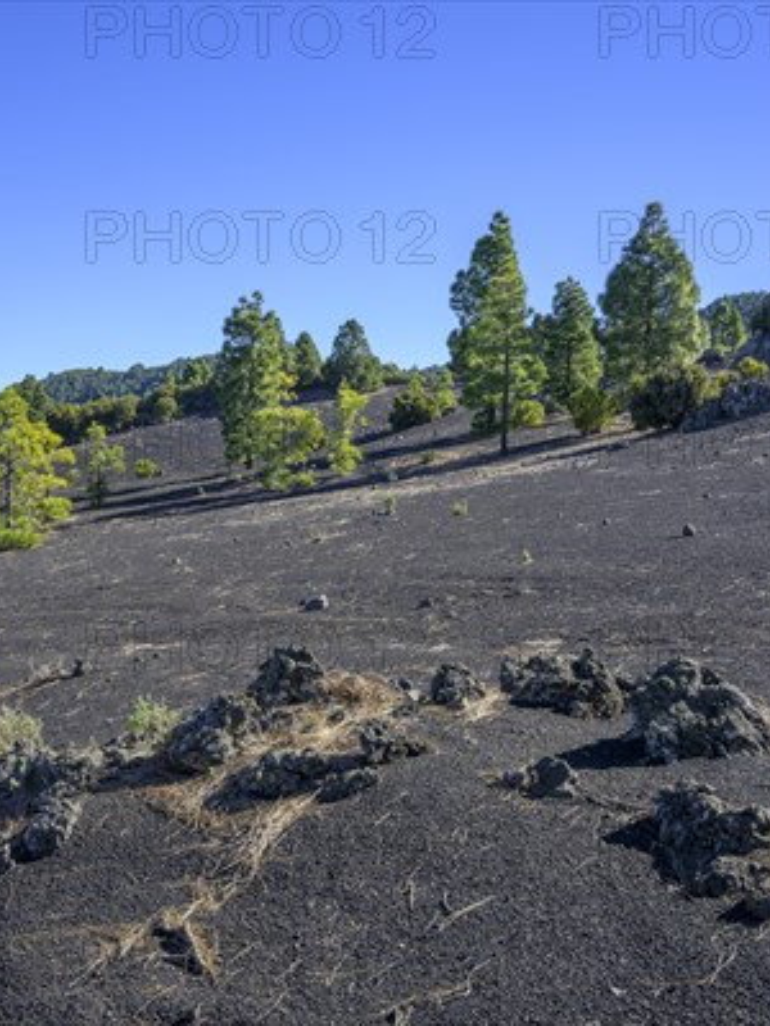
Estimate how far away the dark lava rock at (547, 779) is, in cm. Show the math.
Opposite edges: (525, 777), (576, 777)
Real size ≈ 34.5 cm
Size in the image = 576 - 525 = 51 px
Focal length ≈ 900 px
Depth = focal length · real size / size in the image = 900 · 34.5 / 51 = 608.8 cm
